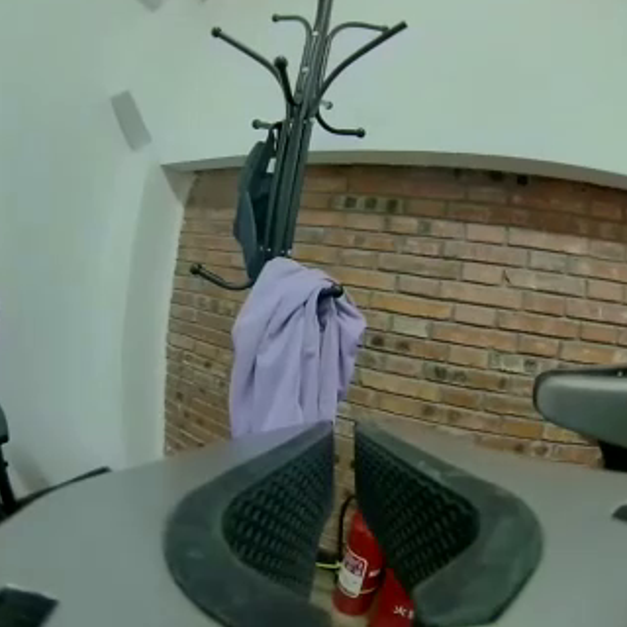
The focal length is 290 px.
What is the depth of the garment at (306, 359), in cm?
44.8
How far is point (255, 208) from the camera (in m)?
0.502
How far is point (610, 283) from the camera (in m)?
0.628
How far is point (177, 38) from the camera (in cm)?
96.4
